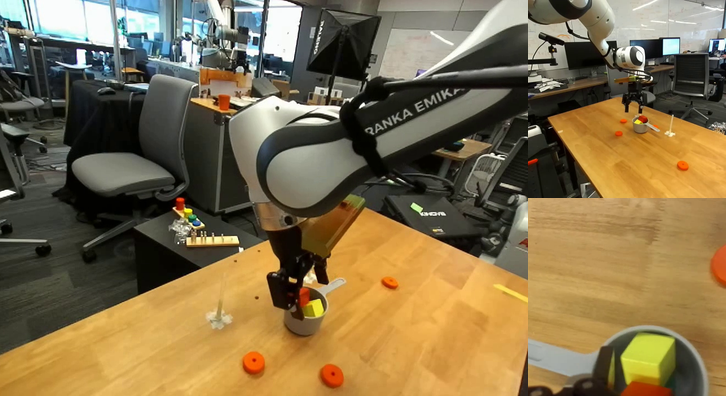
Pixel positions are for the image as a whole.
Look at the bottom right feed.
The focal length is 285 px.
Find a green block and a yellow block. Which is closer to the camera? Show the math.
Green block: at (671, 382), depth ≈ 23.1 cm
Yellow block: at (646, 353), depth ≈ 20.1 cm
Depths: 20.1 < 23.1
Closer: yellow block
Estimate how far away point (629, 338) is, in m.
0.217
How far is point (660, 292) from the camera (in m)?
0.264
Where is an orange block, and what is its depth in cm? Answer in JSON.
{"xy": [648, 391], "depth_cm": 21.0}
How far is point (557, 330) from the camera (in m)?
0.281
